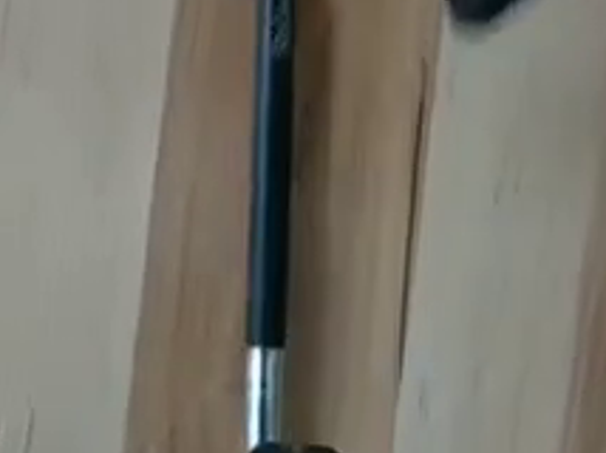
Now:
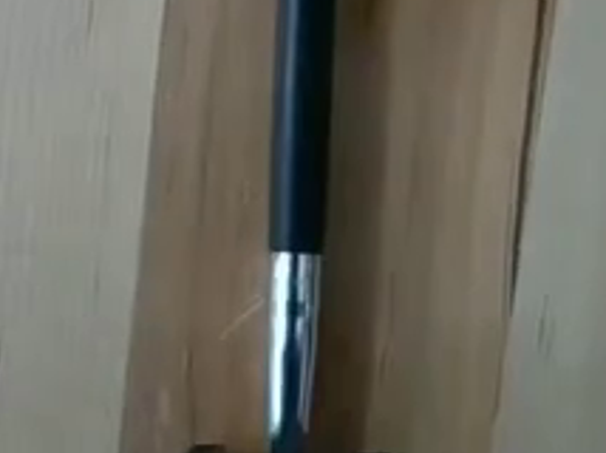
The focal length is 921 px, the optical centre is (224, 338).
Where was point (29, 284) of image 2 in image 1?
[56, 368]
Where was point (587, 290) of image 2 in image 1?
[451, 374]
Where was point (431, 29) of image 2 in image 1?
[341, 193]
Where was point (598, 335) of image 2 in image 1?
[460, 406]
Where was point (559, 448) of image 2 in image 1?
out of view
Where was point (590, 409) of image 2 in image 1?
out of view
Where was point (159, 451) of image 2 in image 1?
out of view
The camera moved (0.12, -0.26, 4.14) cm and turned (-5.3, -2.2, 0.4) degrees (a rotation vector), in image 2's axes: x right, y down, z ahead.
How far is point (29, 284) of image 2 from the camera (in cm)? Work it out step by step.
Same point in image 1: (56, 368)
Lens distortion: small
Corrected for the turn = (56, 368) rotated by (5.3, 2.2, -0.4) degrees = (92, 284)
Parallax in x = 92 - 29 = 63 px
Pixels from centre = 92 - 224 = -132 px
Depth = (focal length · move right - pixels from centre · move ahead) / parallax = (921 · 0.12 - (-132) · 4.14) / 63 = (110.52 - (-546.48)) / 63 = 657 / 63 = 10.4 cm
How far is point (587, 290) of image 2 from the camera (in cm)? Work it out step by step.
Same point in image 1: (451, 374)
Lens distortion: small
Corrected for the turn = (451, 374) rotated by (5.3, 2.2, -0.4) degrees = (489, 287)
Parallax in x = 489 - 587 = -98 px
Pixels from centre = 489 - 224 = 265 px
Depth = (focal length · move right - pixels from centre · move ahead) / parallax = (921 · 0.12 - 265 · 4.14) / (-98) = (110.52 - 1097.1) / (-98) = -986.58 / (-98) = 10.1 cm
